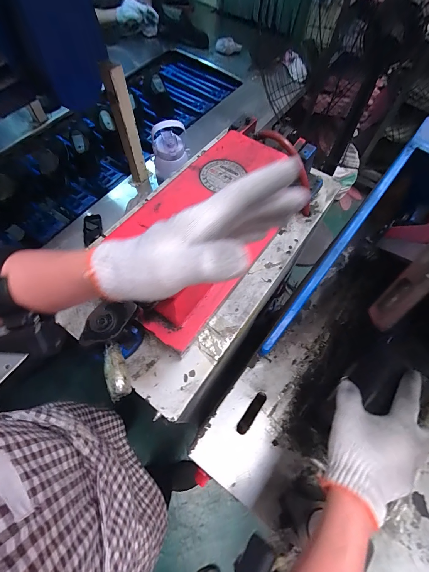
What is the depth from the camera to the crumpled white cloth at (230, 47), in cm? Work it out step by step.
Opposite edges: (214, 46), (242, 46)
Real size across the view ~ 12.7 cm
Apparent size = 242 - 214 = 28 px
Focal length ~ 270 px
Depth = focal length * real size / apparent size = 270 * 12.7 / 28 = 122.5 cm
